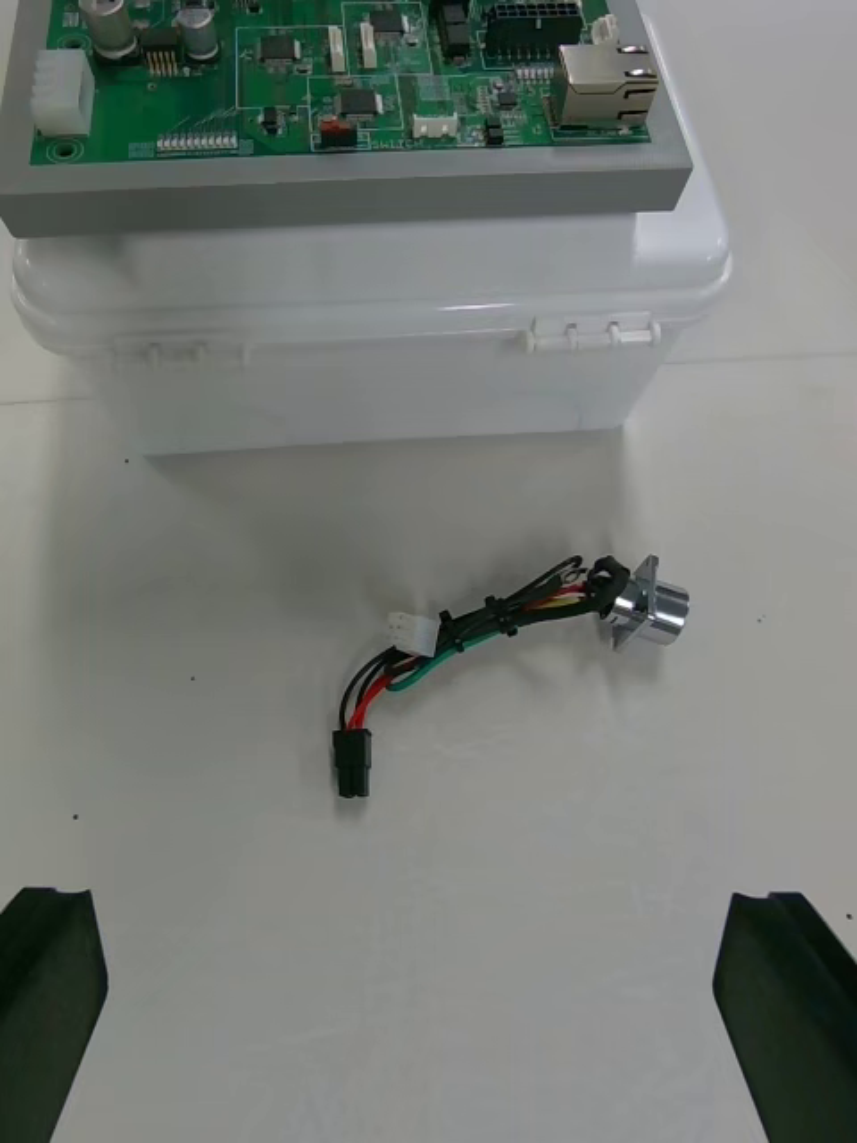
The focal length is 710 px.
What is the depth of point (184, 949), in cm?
25.9
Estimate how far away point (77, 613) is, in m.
0.302
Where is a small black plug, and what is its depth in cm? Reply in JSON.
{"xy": [352, 756], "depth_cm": 27.6}
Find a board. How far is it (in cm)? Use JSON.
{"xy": [227, 104], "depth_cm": 19.7}
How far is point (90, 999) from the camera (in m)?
0.090
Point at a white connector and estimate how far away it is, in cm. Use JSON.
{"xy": [63, 90], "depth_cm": 18.5}
